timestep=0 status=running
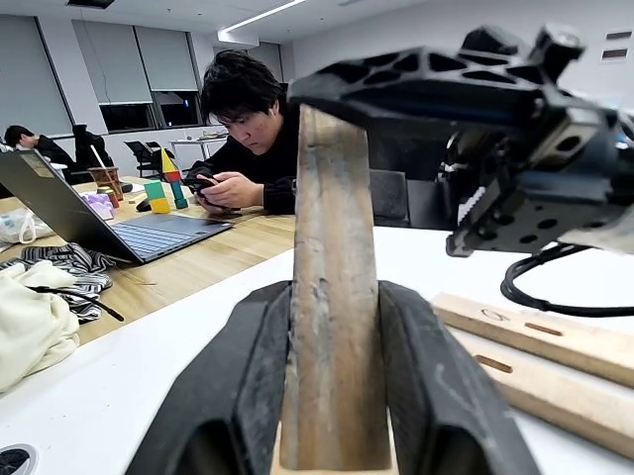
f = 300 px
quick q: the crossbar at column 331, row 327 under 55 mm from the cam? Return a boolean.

false

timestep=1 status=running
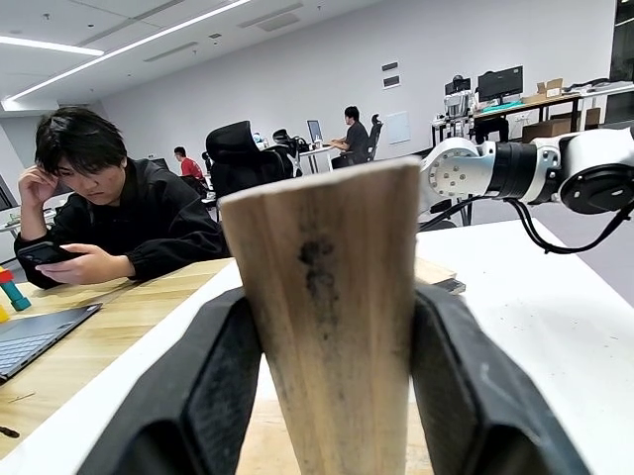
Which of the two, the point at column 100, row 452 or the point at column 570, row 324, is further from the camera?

point at column 570, row 324

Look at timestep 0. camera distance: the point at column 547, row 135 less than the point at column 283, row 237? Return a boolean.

true

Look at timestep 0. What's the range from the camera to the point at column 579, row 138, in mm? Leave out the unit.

113

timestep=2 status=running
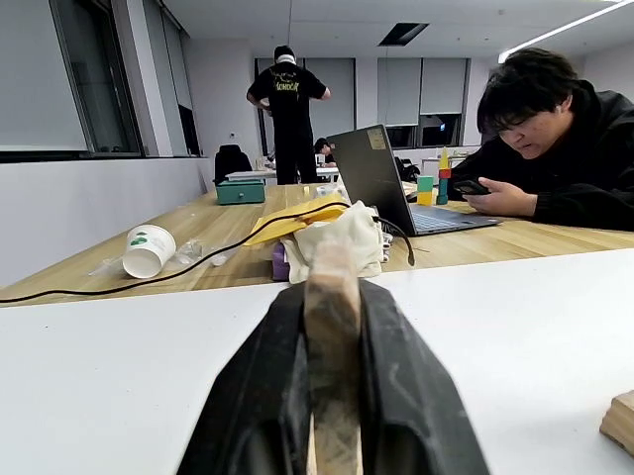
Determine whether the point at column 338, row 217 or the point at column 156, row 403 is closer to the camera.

point at column 156, row 403

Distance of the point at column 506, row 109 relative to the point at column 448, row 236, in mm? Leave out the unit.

350

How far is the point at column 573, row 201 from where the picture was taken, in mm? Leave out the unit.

593

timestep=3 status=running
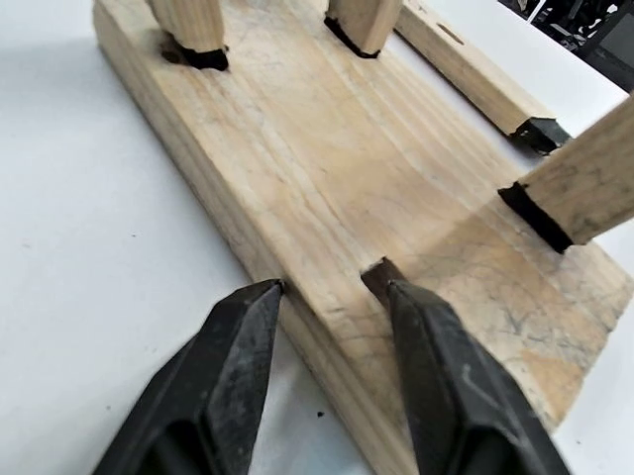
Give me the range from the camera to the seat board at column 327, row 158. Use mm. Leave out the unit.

129

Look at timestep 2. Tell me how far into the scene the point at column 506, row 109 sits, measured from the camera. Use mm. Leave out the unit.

651

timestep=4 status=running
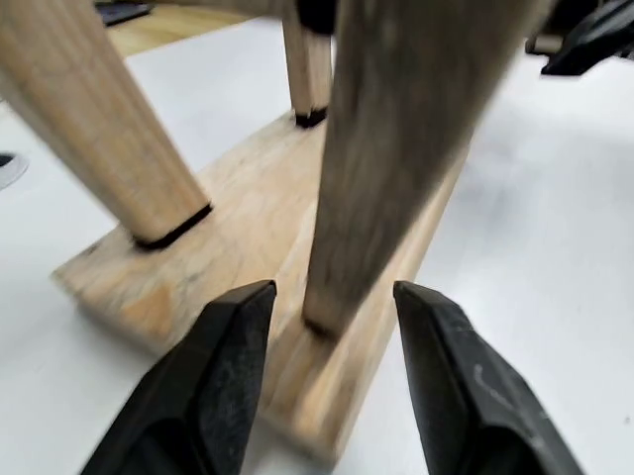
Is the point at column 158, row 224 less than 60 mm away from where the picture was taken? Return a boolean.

false

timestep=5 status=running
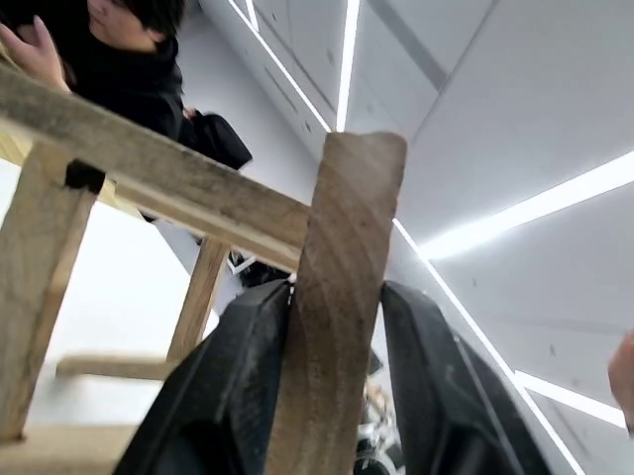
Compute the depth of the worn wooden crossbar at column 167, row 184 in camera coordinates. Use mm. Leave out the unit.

116

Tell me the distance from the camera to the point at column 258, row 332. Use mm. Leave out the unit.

69

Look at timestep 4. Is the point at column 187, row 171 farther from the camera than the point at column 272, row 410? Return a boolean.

true

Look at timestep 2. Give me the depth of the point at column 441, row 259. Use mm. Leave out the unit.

422

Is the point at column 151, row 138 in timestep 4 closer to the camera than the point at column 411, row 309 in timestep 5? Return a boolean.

false

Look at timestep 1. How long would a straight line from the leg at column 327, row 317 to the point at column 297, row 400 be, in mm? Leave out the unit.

32

